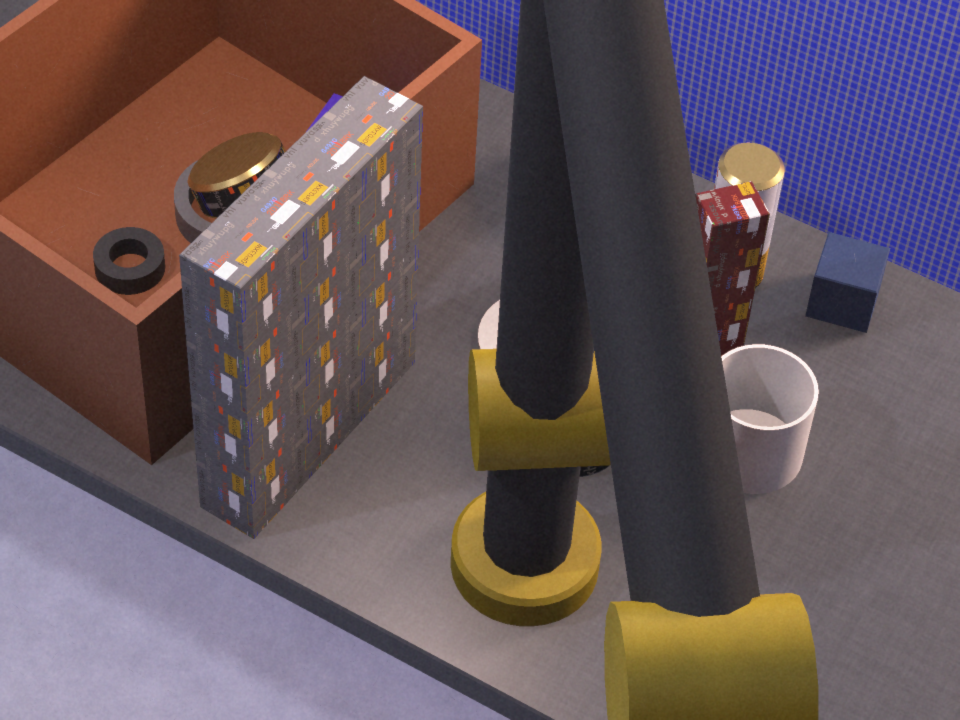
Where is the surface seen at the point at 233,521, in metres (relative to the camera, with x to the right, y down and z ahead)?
(-0.188, 0.123, 1.842)

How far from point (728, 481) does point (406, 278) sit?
26.69 inches

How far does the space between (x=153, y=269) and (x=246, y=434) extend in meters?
0.29

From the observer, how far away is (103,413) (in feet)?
6.18

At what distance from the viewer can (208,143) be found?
2.10 meters

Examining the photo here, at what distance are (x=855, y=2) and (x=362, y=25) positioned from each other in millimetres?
573

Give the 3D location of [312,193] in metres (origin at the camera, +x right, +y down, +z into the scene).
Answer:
(-0.116, -0.115, 1.674)

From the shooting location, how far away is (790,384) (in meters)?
1.90

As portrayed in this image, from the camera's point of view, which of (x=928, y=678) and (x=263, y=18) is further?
(x=263, y=18)

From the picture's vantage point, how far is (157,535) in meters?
2.94

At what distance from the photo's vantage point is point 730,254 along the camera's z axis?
184.3 centimetres

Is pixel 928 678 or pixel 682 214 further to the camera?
pixel 928 678

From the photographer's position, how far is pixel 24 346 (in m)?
1.90

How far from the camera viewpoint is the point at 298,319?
172.1 centimetres

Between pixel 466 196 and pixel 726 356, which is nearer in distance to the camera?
pixel 726 356

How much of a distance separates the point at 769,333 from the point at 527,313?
47.6 centimetres

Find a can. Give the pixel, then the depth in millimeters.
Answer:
(232, 170), 1985 millimeters

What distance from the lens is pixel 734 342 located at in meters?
1.93
